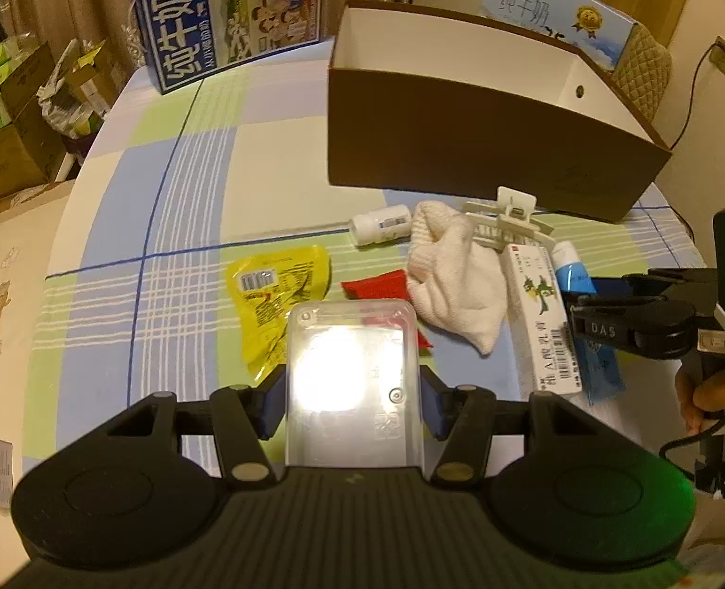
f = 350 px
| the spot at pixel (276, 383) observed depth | 126 millimetres. |
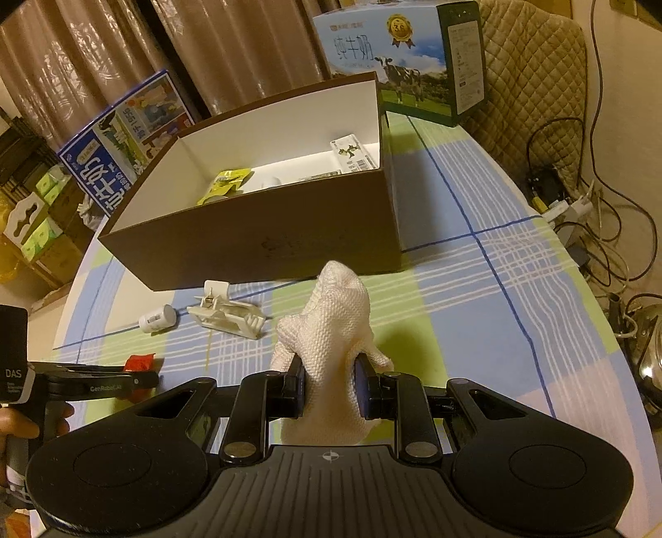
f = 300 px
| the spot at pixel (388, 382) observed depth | 97 millimetres. |
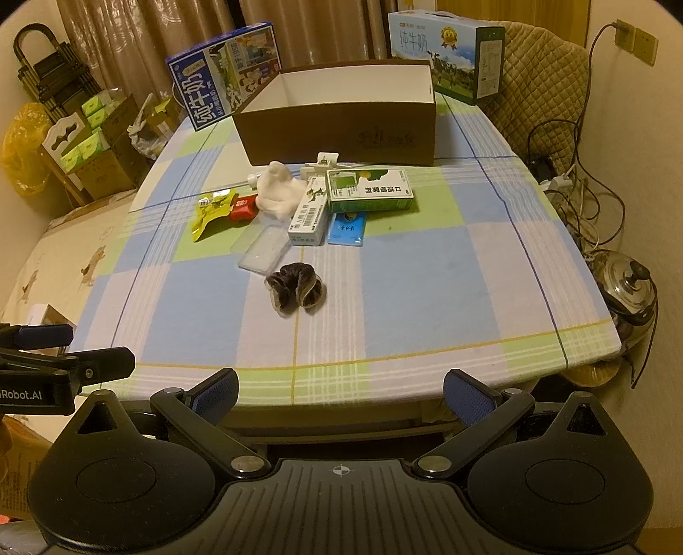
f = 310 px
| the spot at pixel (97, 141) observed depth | 917 millimetres. |
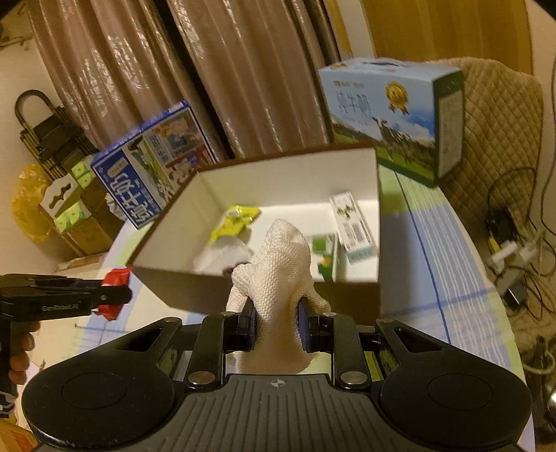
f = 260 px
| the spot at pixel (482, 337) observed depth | 221 millimetres. |
